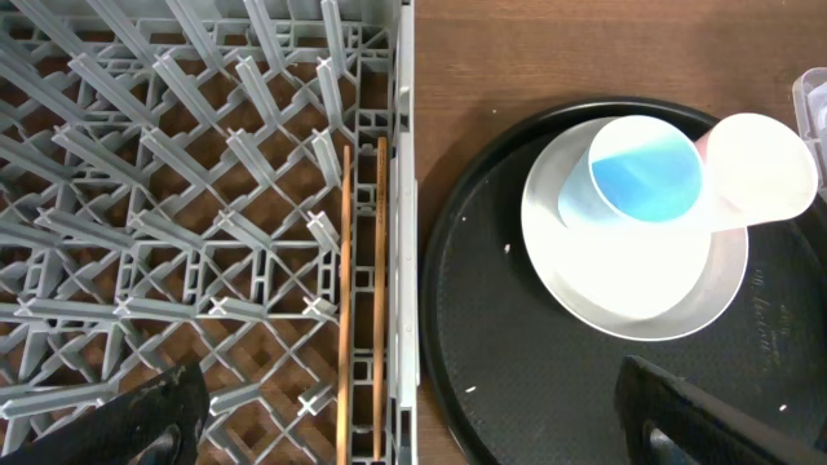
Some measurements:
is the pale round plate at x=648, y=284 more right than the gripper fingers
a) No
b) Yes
b) Yes
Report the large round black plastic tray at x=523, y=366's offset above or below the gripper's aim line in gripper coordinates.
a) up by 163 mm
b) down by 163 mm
b) down by 163 mm
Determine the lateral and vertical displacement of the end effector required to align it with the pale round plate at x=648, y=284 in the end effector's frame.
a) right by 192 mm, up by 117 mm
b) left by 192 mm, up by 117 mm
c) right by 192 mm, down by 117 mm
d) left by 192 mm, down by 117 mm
c) right by 192 mm, down by 117 mm
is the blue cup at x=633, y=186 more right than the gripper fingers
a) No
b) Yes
b) Yes
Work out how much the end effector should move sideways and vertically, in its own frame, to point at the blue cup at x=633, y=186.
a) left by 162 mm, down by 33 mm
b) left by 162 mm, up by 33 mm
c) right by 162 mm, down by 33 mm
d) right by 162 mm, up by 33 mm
c) right by 162 mm, down by 33 mm
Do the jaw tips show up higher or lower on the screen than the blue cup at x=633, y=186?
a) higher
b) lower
b) lower
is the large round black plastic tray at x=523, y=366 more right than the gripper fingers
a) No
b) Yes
b) Yes
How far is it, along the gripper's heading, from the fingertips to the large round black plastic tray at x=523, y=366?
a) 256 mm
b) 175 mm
b) 175 mm
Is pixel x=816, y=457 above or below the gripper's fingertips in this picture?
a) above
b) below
b) below
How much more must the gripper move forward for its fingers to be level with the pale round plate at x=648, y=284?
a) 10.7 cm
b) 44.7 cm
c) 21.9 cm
c) 21.9 cm
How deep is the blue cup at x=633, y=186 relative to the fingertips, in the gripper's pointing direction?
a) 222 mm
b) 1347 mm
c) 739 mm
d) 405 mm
a) 222 mm
